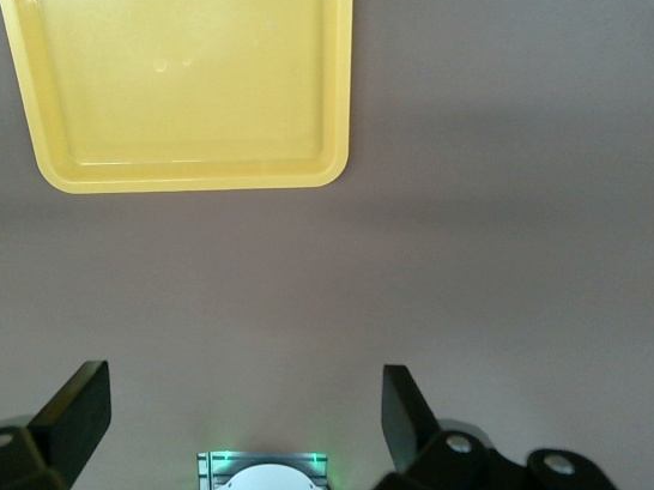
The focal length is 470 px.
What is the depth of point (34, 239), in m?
0.559
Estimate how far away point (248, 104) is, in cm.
50.1
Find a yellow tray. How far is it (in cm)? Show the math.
Position in the image: (19, 58)
Opposite edges: (12, 54), (351, 54)
Span in pixels = 351 - 12 = 339 px
Real span: about 33.4 cm
Distance from the camera = focal length * real span / span in pixels = 470 * 33.4 / 339 = 46.3 cm
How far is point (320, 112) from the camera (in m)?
0.505
